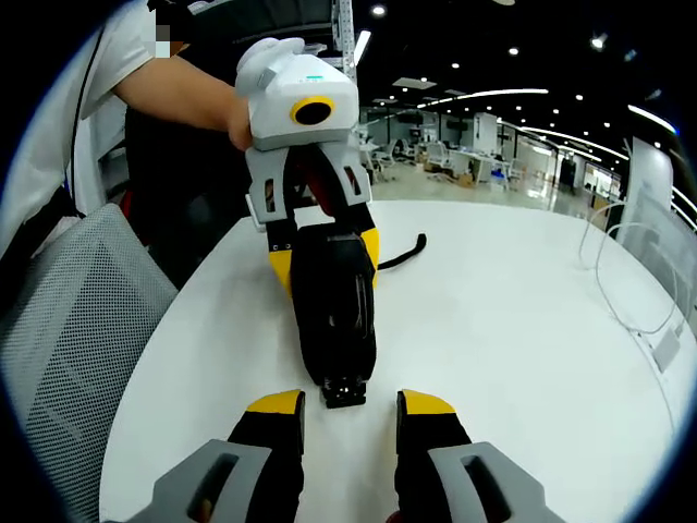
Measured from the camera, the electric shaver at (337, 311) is 5 in away.
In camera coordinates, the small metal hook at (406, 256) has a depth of 10 in.
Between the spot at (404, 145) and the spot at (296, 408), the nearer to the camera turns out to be the spot at (296, 408).
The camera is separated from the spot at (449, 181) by 147 in.
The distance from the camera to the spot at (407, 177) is 154 in.
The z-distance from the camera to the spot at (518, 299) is 8 in.
